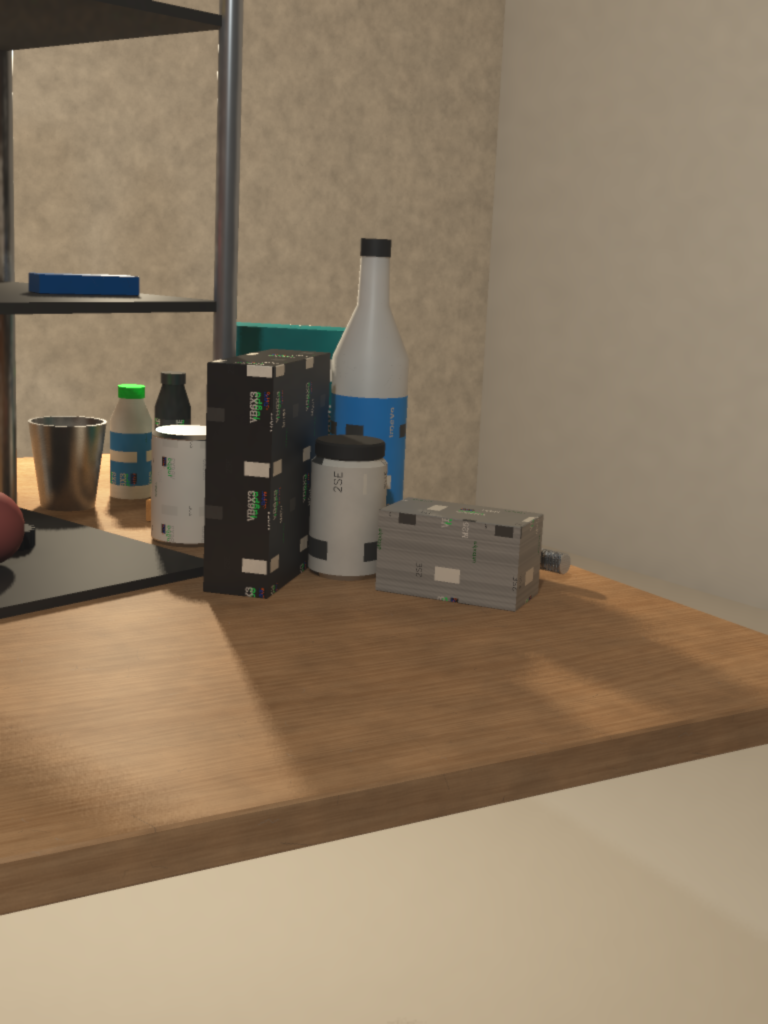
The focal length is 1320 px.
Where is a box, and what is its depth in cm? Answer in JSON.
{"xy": [261, 467], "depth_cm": 108.8}
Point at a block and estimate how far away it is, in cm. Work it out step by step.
Pixel: (83, 284)
Edge pixels: (28, 282), (139, 286)
Span in pixels = √((139 − 28)² + (286 − 282)²) = 111 px
Real span ≈ 9.4 cm
Distance from the camera = focal length × real span / span in pixels = 1320 × 9.4 / 111 = 111.8 cm
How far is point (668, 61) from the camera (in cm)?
437.1
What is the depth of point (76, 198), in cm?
407.7
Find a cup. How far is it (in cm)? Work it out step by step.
Pixel: (67, 460)
Edge pixels: (34, 463), (100, 463)
Span in pixels = 100 − 34 = 66 px
Real span ≈ 6.9 cm
Distance from the camera = focal length × real span / span in pixels = 1320 × 6.9 / 66 = 138.0 cm
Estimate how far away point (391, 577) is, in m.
1.14
